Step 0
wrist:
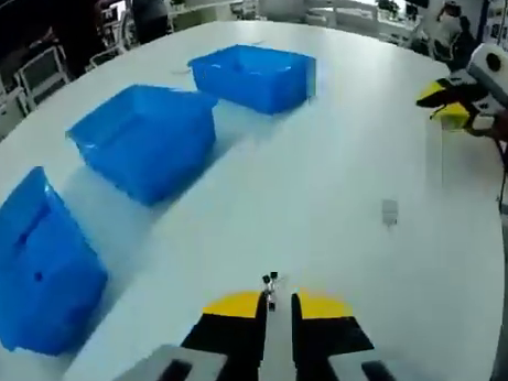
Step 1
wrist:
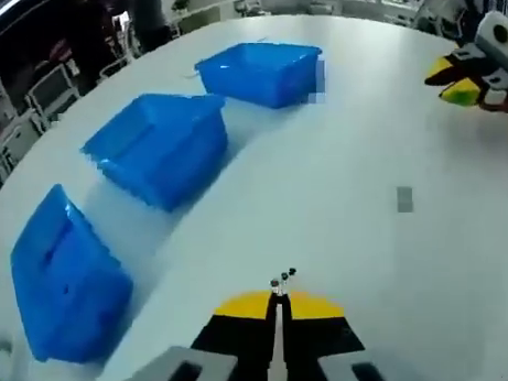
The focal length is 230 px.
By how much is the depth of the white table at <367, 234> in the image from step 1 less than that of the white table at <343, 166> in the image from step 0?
5.3 centimetres.
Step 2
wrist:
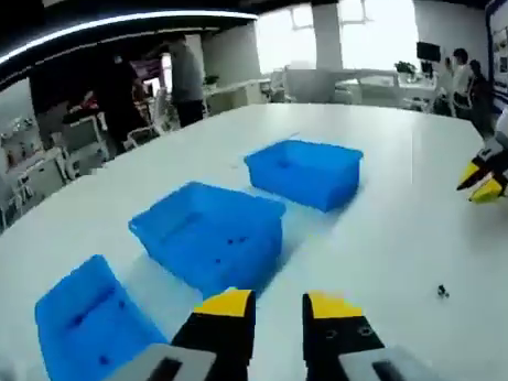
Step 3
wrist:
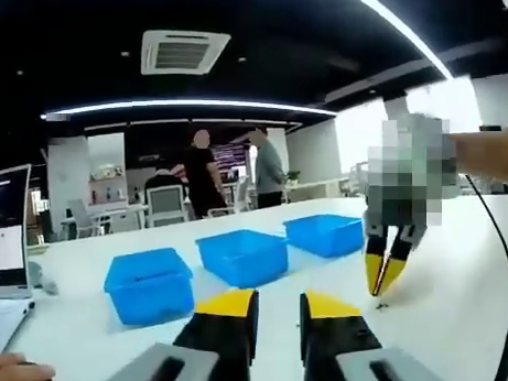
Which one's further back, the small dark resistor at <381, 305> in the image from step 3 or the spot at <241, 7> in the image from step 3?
The spot at <241, 7> in the image from step 3.
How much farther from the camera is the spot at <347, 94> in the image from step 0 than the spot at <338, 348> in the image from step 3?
26.9 centimetres.
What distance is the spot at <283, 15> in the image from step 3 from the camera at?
Approx. 193.5 centimetres.
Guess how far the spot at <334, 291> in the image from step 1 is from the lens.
Approx. 14.4 centimetres.
